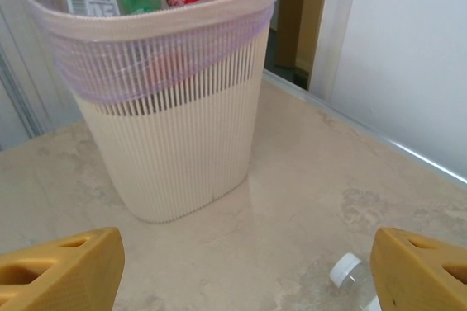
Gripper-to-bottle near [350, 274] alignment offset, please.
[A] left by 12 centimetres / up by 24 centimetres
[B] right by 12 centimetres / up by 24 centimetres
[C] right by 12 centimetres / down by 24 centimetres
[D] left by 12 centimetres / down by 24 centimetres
[C] right by 12 centimetres / down by 24 centimetres
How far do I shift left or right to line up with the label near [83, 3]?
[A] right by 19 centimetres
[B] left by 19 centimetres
[B] left by 19 centimetres
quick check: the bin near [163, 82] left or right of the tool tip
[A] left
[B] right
[A] left
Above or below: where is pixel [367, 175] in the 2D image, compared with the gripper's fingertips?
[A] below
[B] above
[B] above
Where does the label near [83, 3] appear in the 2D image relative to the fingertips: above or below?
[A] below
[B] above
[B] above
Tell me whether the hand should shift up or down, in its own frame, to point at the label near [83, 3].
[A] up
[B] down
[A] up
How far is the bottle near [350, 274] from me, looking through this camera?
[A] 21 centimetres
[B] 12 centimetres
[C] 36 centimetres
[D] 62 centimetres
[C] 36 centimetres
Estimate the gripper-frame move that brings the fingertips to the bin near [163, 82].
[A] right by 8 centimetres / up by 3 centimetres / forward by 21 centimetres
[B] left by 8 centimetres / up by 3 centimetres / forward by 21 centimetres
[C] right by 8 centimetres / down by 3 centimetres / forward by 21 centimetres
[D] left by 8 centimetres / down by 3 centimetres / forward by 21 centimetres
[D] left by 8 centimetres / down by 3 centimetres / forward by 21 centimetres
